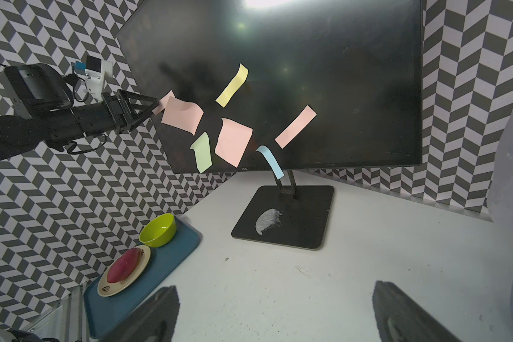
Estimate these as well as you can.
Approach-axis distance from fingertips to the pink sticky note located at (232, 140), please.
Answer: About 32.8 centimeters, forward only.
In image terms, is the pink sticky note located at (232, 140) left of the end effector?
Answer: yes
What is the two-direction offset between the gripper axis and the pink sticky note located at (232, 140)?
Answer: Shift 5.6 centimeters left and 3.5 centimeters down.
